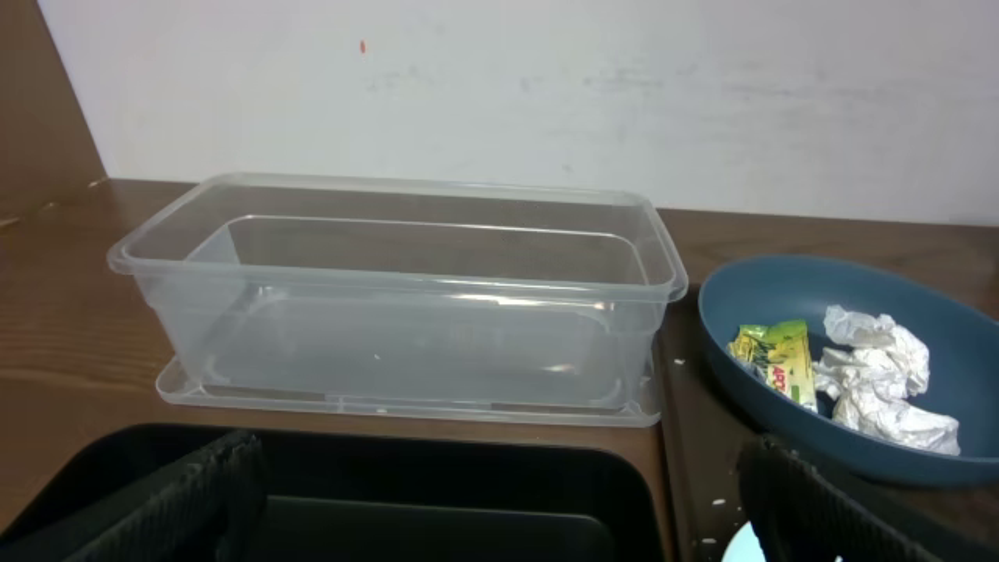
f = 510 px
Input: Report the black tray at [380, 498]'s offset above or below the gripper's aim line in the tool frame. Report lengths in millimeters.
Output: The gripper's vertical error to the black tray at [380, 498], expressed in its own frame, is 146 mm down.
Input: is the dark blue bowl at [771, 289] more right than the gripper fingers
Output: Yes.
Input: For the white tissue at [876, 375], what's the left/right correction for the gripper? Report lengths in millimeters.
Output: I'd say 229 mm to the right.
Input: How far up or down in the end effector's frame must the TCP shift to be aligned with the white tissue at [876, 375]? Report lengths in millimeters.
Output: The TCP, moving up or down in the end effector's frame to center on the white tissue at [876, 375], needs to go 114 mm down.
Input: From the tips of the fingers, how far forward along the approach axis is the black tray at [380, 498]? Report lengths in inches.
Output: It's 4.6 in.
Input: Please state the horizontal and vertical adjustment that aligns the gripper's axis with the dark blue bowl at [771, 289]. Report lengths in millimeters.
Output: Go 217 mm to the right and 113 mm down.
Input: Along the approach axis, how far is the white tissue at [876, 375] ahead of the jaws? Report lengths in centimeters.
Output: The white tissue at [876, 375] is 18.1 cm ahead.
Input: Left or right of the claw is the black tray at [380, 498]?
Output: I'd say left.
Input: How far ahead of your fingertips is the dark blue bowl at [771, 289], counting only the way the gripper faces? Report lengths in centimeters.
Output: 29.4 cm or so.
